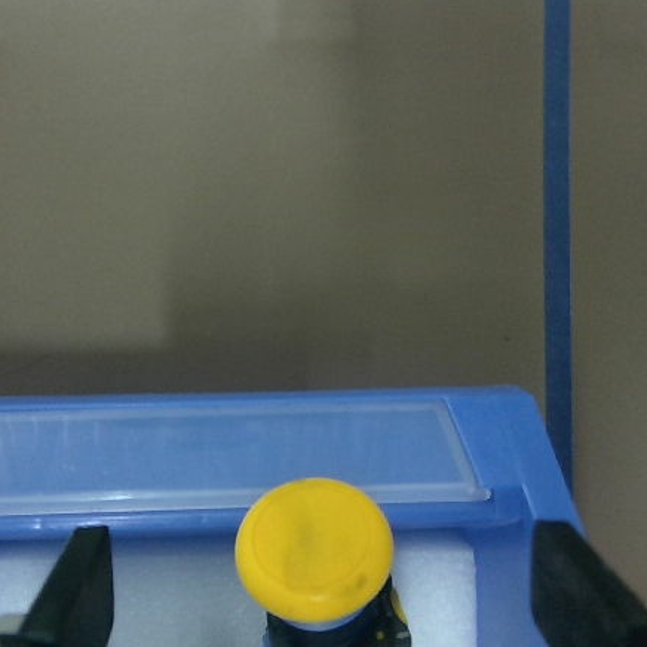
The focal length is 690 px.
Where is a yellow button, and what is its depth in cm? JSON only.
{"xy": [315, 539], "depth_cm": 16.7}
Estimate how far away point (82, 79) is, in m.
0.256
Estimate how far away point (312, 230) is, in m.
0.258
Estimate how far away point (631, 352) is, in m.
0.261
